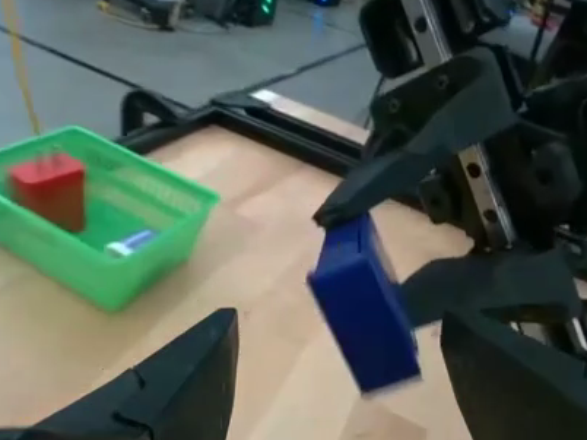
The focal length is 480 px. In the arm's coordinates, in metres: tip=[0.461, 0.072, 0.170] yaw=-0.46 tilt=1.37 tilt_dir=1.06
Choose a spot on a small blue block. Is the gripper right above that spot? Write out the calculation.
Small blue block: pixel (354, 285)
Spot straight below the gripper: (336, 327)
Gap right in the image ~ 0.003 m
Gap up in the image ~ 0.006 m
Image right, in the arm's axes = (cos(yaw), sin(yaw)) = (cos(-0.46), sin(-0.46)) = (0.896, -0.444)
Image up, in the arm's axes = (-sin(yaw), cos(yaw)) = (0.444, 0.896)
Move = gap right * image right + gap up * image up = 0.003 * (0.896, -0.444) + 0.006 * (0.444, 0.896) = (0.005, 0.004) m
Goal = tip + move = (0.461, 0.072) + (0.005, 0.004) = (0.466, 0.076) m
Length of the move = sqrt(0.005**2 + 0.004**2) = 0.006 m
Lined up (within 0.02 m)? 0.006 < 0.02, so yes
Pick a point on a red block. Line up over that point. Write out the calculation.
Red block: pixel (48, 177)
Spot straight below the gripper: (336, 327)
Gap right in the image ~ -0.162 m
Gap up in the image ~ 0.220 m
Image right, in the arm's axes = (cos(yaw), sin(yaw)) = (cos(-0.46), sin(-0.46)) = (0.896, -0.444)
Image up, in the arm's axes = (-sin(yaw), cos(yaw)) = (0.444, 0.896)
Move = gap right * image right + gap up * image up = -0.162 * (0.896, -0.444) + 0.220 * (0.444, 0.896) = (-0.047, 0.269) m
Goal = tip + move = (0.461, 0.072) + (-0.047, 0.269) = (0.414, 0.341) m
Length of the move = sqrt((-0.047)**2 + 0.269**2) = 0.273 m
Lined up already (within 0.02 m)? 0.273 >= 0.02, so no
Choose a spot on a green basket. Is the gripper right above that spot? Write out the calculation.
Green basket: pixel (142, 198)
Spot straight below the gripper: (336, 327)
Gap right in the image ~ -0.107 m
Gap up in the image ~ 0.263 m
Image right, in the arm's axes = (cos(yaw), sin(yaw)) = (cos(-0.46), sin(-0.46)) = (0.896, -0.444)
Image up, in the arm's axes = (-sin(yaw), cos(yaw)) = (0.444, 0.896)
Move = gap right * image right + gap up * image up = -0.107 * (0.896, -0.444) + 0.263 * (0.444, 0.896) = (0.021, 0.283) m
Goal = tip + move = (0.461, 0.072) + (0.021, 0.283) = (0.482, 0.355) m
Length of the move = sqrt(0.021**2 + 0.283**2) = 0.284 m
Lined up (within 0.02 m)? 0.284 >= 0.02, so no
